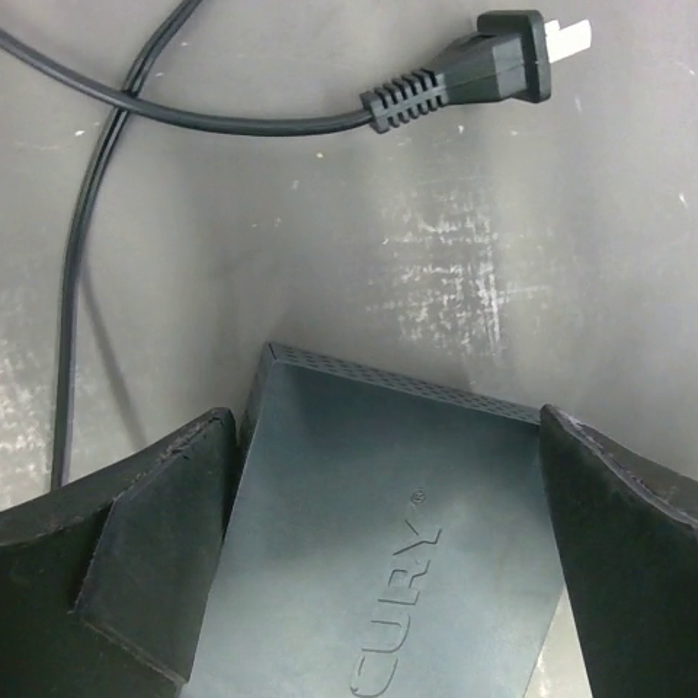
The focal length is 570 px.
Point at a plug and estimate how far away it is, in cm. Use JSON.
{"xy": [500, 61], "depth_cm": 13.0}
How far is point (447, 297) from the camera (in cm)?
16.5
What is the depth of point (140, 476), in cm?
9.8
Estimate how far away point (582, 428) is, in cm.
12.5
